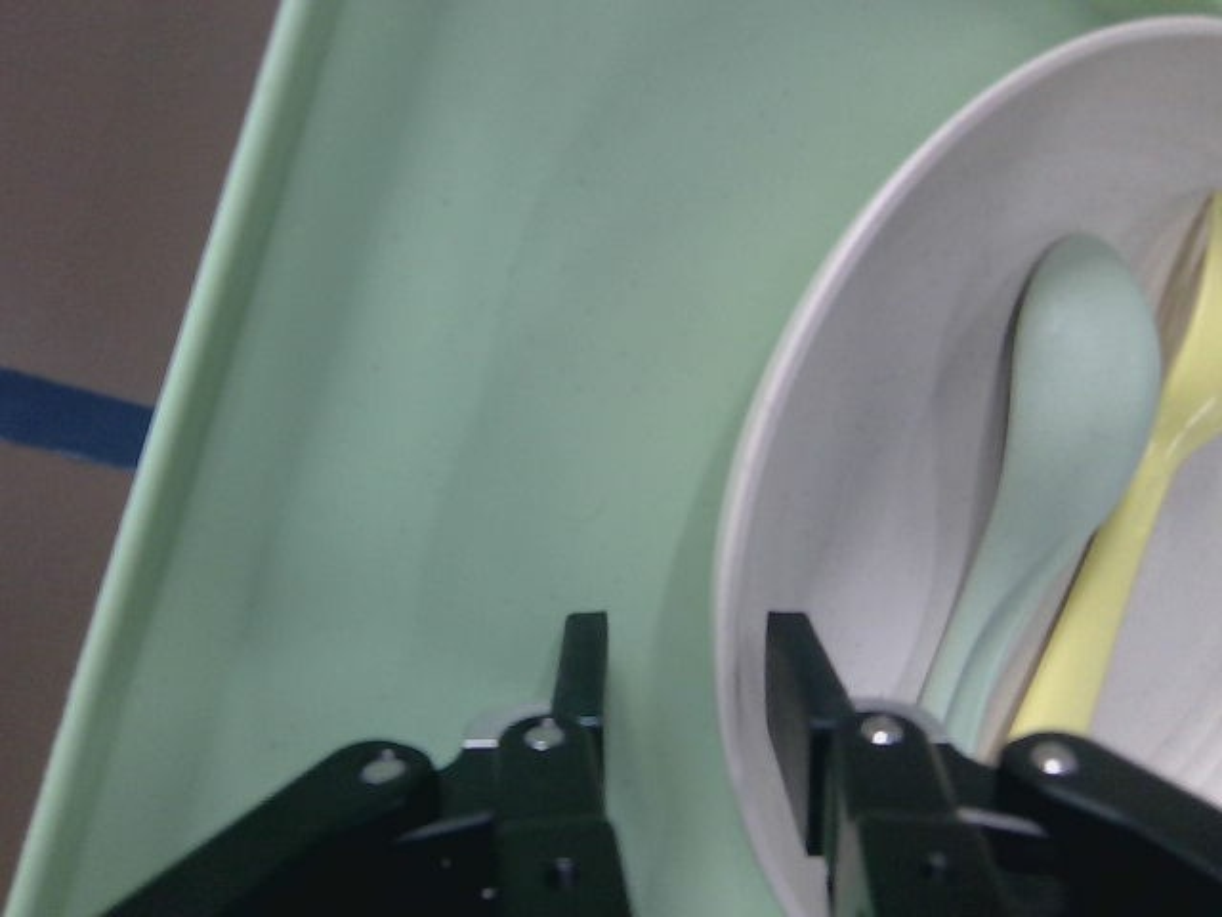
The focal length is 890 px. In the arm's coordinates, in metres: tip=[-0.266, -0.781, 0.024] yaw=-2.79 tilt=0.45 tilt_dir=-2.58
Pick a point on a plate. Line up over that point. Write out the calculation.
Plate: pixel (863, 478)
Where the gripper would land: (690, 672)
Error right in the image ≈ 0.035 m
Error up in the image ≈ 0.033 m
Image right, in the arm's axes = (cos(yaw), sin(yaw)) = (cos(-2.79), sin(-2.79)) = (-0.939, -0.344)
Image up, in the arm's axes = (-sin(yaw), cos(yaw)) = (0.344, -0.939)
Move = error right × image right + error up × image up = 0.035 × (-0.939, -0.344) + 0.033 × (0.344, -0.939) = (-0.022, -0.043) m
Target = tip + move = (-0.266, -0.781) + (-0.022, -0.043) = (-0.288, -0.824) m
Length of the move = √((-0.022)² + (-0.043)²) = 0.048 m
Lined up to begin with (within 0.02 m)? 0.048 ≥ 0.02, so no
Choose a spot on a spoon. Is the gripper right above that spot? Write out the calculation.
Spoon: pixel (1083, 377)
Where the gripper would land: (690, 672)
Error right in the image ≈ 0.074 m
Error up in the image ≈ 0.052 m
Image right, in the arm's axes = (cos(yaw), sin(yaw)) = (cos(-2.79), sin(-2.79)) = (-0.939, -0.344)
Image up, in the arm's axes = (-sin(yaw), cos(yaw)) = (0.344, -0.939)
Move = error right × image right + error up × image up = 0.074 × (-0.939, -0.344) + 0.052 × (0.344, -0.939) = (-0.052, -0.074) m
Target = tip + move = (-0.266, -0.781) + (-0.052, -0.074) = (-0.318, -0.855) m
Length of the move = √((-0.052)² + (-0.074)²) = 0.090 m
Lined up (within 0.02 m)? 0.090 ≥ 0.02, so no
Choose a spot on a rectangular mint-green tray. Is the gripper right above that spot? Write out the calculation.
Rectangular mint-green tray: pixel (524, 234)
Where the gripper would land: (690, 672)
Error right in the image ≈ -0.028 m
Error up in the image ≈ 0.076 m
Image right, in the arm's axes = (cos(yaw), sin(yaw)) = (cos(-2.79), sin(-2.79)) = (-0.939, -0.344)
Image up, in the arm's axes = (-sin(yaw), cos(yaw)) = (0.344, -0.939)
Move = error right × image right + error up × image up = -0.028 × (-0.939, -0.344) + 0.076 × (0.344, -0.939) = (0.052, -0.062) m
Target = tip + move = (-0.266, -0.781) + (0.052, -0.062) = (-0.214, -0.843) m
Length of the move = √(0.052² + (-0.062)²) = 0.081 m
Lined up (within 0.02 m)? 0.081 ≥ 0.02, so no
